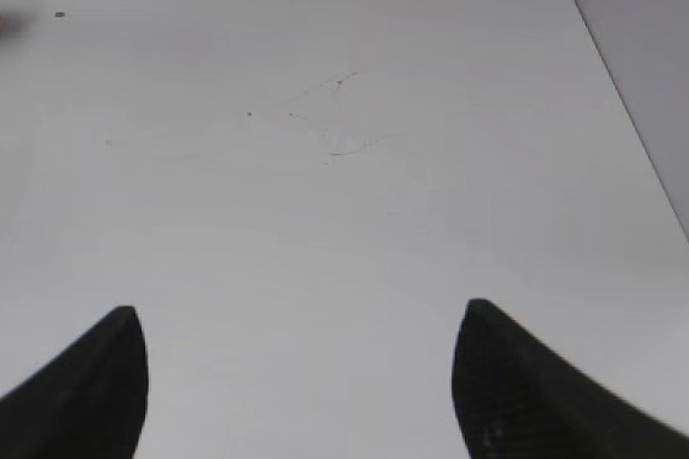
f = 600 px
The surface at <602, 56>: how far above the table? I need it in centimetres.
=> 0.0 centimetres
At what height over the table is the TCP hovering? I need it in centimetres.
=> 20.7 centimetres
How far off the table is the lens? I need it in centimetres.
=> 31.7 centimetres
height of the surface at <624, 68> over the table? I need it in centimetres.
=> 1.6 centimetres
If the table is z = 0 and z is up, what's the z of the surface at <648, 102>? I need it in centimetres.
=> 2.2 centimetres
